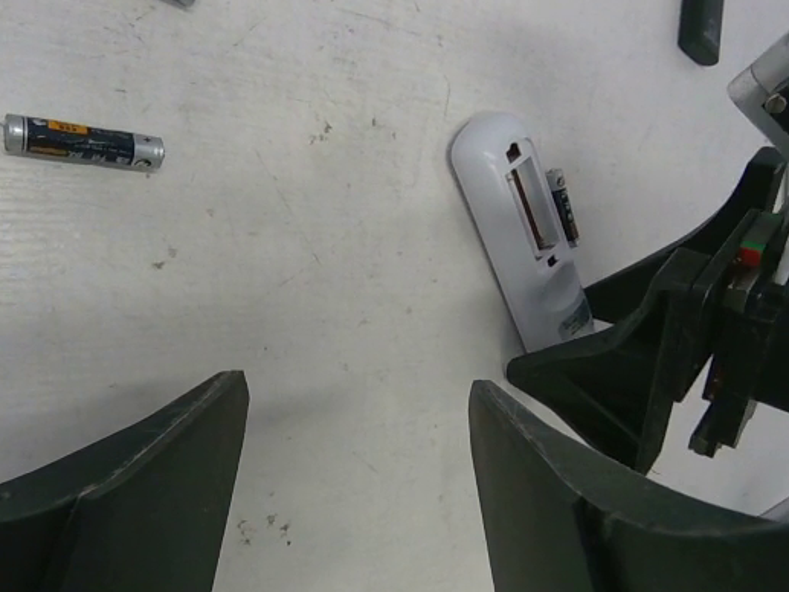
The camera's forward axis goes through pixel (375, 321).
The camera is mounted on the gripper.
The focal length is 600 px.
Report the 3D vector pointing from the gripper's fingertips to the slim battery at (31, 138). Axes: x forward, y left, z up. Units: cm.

1.3, 8.9, 6.7

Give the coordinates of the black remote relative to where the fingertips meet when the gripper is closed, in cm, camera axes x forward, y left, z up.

24.4, -22.2, 22.4

